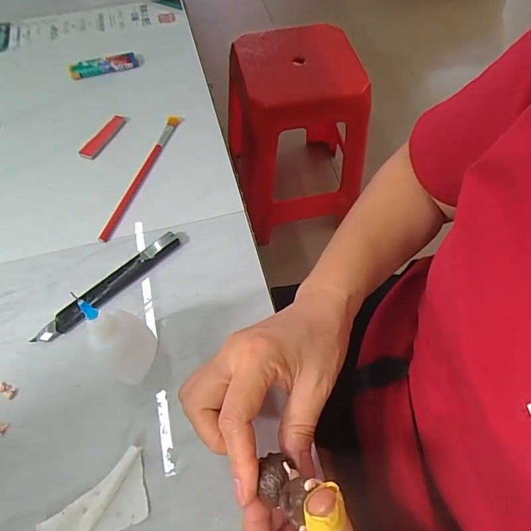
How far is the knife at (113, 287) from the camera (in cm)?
33.6
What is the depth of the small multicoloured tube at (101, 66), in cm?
48.0
